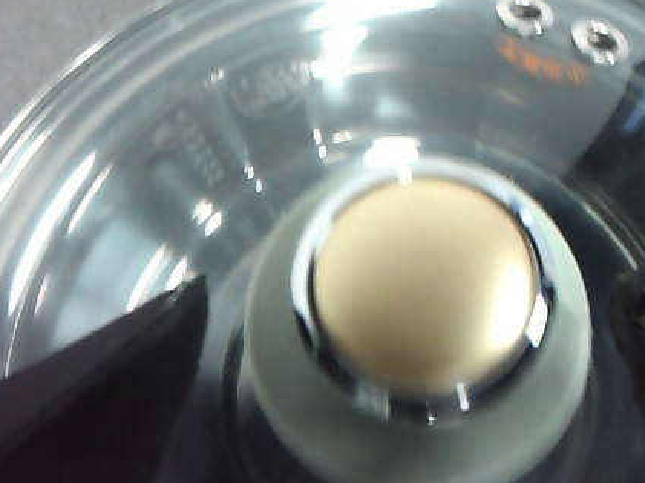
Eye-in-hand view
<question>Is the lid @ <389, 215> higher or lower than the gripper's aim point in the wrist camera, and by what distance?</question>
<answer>Looking through the wrist camera, the vertical separation between the gripper's forward line and the lid @ <389, 215> is 1.6 centimeters up.</answer>
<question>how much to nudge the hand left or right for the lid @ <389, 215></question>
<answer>Compared with the fingertips, the lid @ <389, 215> sits off to the side by 0.4 centimeters to the left.</answer>
